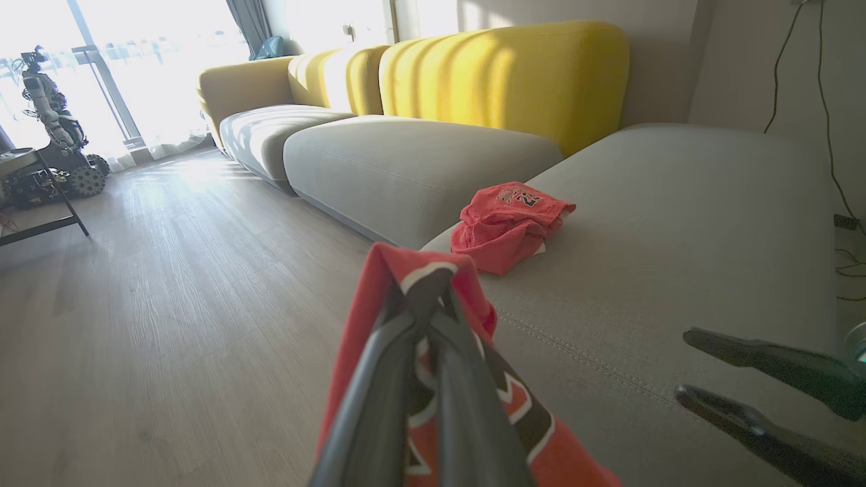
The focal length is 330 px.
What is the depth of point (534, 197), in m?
0.505
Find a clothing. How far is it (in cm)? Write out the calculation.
Pixel: (512, 217)
Edge pixels: (473, 198), (543, 250)
Size in the image = sqrt((543 - 473)^2 + (250 - 198)^2) = 87 px
True size: about 13.4 cm
Distance from the camera = focal length * true size / size in the image = 330 * 13.4 / 87 = 50.8 cm
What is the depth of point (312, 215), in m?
1.565
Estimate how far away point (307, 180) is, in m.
1.436
